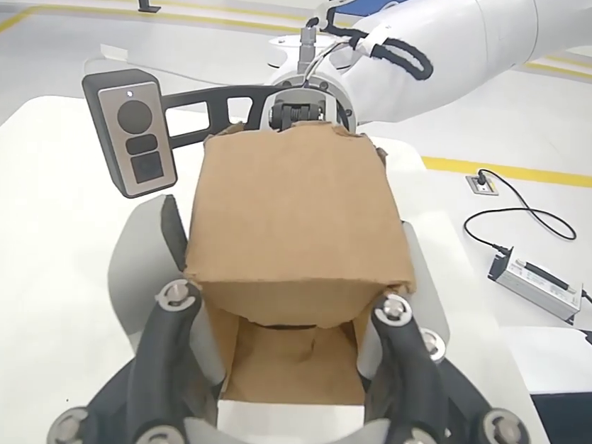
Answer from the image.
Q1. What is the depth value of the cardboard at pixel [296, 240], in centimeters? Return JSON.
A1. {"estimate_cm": 11}

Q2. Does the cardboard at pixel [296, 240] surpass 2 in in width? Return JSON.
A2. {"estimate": true}

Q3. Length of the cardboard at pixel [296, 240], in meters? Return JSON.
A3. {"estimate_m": 0.11}

